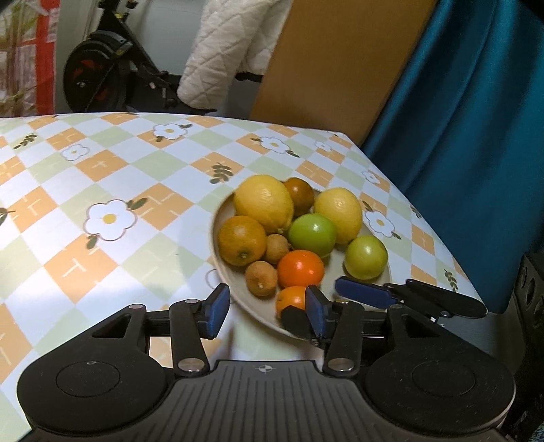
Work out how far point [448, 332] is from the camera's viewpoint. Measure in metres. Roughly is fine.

~0.06 metres

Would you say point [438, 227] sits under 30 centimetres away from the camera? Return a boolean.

false

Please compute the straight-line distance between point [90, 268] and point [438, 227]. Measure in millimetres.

~615 millimetres

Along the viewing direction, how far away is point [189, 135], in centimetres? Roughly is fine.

~37 centimetres

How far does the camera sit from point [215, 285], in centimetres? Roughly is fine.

~21 centimetres

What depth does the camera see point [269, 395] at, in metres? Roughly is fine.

~0.05 metres

